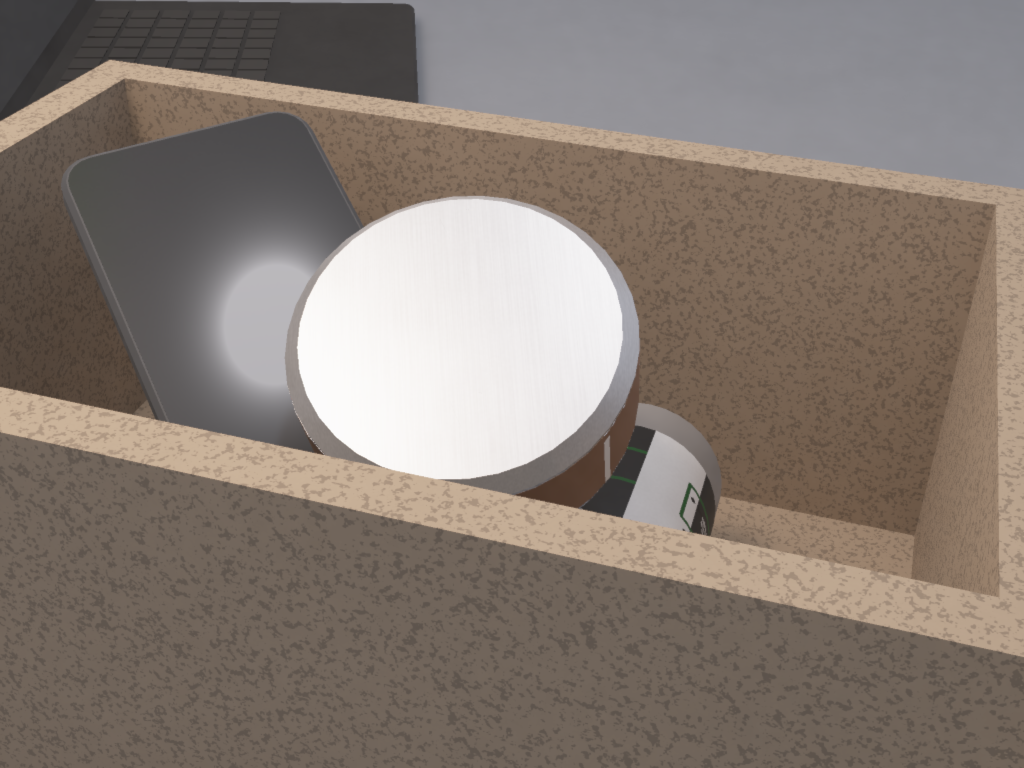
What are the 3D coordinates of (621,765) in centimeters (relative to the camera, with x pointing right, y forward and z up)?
(2.1, 25.6, -7.4)

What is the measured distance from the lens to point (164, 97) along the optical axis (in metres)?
0.43

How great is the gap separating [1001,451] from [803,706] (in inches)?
2.78

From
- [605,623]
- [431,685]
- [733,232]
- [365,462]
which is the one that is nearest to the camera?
[605,623]

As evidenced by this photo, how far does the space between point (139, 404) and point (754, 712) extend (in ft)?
0.99

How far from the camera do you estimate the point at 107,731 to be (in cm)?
30.0

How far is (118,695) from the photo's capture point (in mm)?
292

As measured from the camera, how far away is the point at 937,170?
697 mm

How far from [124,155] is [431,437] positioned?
139 millimetres

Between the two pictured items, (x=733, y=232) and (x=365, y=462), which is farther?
(x=733, y=232)

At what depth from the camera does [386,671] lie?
0.26m

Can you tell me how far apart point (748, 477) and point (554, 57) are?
0.46 metres

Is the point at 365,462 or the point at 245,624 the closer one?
the point at 245,624

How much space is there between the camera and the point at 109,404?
45.9 centimetres

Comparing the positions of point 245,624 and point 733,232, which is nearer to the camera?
point 245,624

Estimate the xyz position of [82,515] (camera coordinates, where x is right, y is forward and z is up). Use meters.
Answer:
(-0.086, 0.266, -0.026)

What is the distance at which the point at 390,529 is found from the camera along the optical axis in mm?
243

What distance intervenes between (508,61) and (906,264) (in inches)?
19.00

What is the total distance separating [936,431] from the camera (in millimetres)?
409

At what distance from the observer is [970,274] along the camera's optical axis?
0.38m

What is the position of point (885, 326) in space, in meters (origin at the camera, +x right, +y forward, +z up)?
(0.111, 0.396, 0.017)

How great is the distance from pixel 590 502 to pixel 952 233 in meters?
0.13

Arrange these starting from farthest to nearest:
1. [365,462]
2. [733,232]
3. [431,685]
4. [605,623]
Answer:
[733,232] → [365,462] → [431,685] → [605,623]
